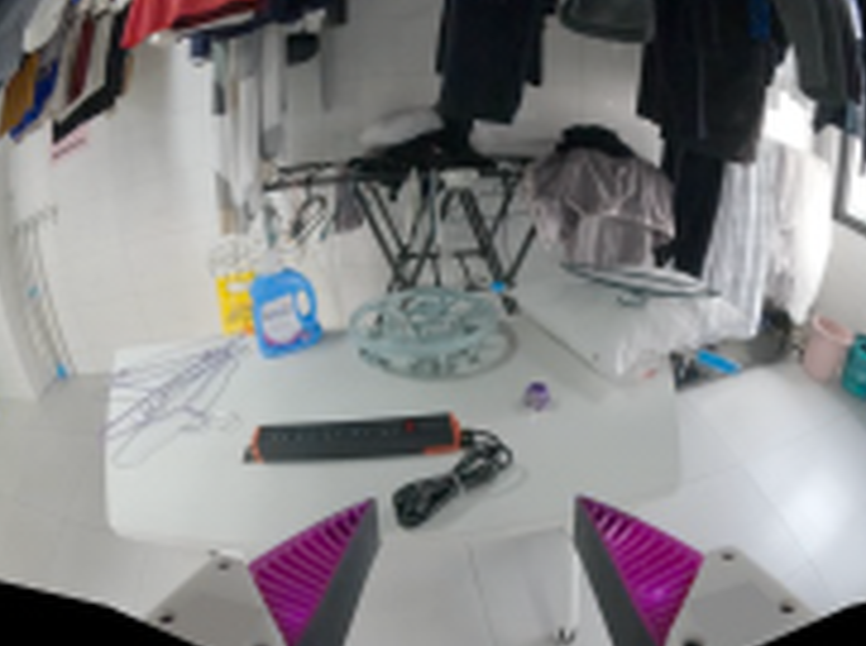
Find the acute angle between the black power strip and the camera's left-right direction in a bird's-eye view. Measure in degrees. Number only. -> 6
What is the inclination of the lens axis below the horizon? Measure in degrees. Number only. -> 27
